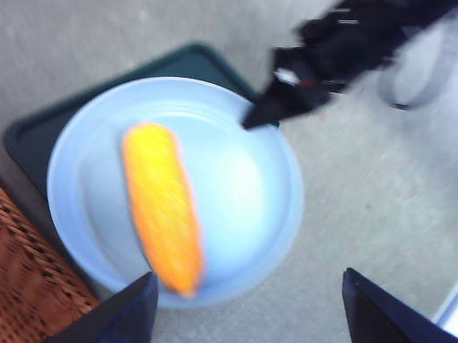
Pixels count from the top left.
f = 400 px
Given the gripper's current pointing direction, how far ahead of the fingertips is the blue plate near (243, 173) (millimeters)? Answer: 282
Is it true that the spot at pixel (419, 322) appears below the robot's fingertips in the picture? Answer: yes
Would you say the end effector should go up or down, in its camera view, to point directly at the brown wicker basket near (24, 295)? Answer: down
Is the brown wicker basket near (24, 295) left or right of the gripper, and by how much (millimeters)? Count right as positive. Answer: -185
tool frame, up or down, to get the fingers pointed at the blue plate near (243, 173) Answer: down
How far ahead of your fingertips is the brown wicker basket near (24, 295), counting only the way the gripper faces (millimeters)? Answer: 170
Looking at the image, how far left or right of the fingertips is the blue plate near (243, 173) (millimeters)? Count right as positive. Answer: -9
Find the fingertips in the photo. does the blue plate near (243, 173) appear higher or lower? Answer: higher
